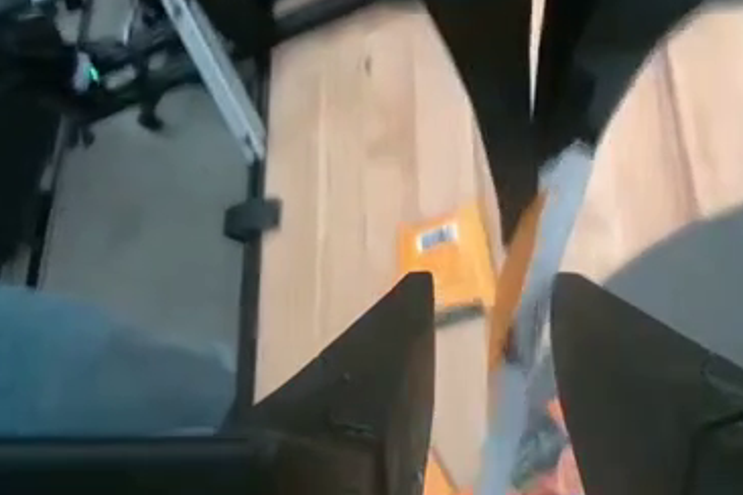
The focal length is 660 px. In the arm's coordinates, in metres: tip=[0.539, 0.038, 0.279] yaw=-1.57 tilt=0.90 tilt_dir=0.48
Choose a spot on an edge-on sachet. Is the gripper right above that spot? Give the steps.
Edge-on sachet: at (526, 258)
Where the gripper would land: (738, 415)
Gap right in the picture ≈ -0.009 m
Gap up in the picture ≈ 0.018 m
Picture right, in the arm's axes = (cos(yaw), sin(yaw)) = (cos(-1.57), sin(-1.57)) = (0.001, -1.000)
Picture up, in the arm's axes = (-sin(yaw), cos(yaw)) = (1.000, 0.001)
Move = gap right * picture right + gap up * picture up = -0.009 * (0.001, -1.000) + 0.018 * (1.000, 0.001) = (0.018, 0.009) m
New position = tip + move = (0.539, 0.038) + (0.018, 0.009) = (0.557, 0.047) m
Length of the move = sqrt(0.018^2 + 0.009^2) = 0.02012 m
Lined up (within 0.02 m)? 0.02012 >= 0.02, so no
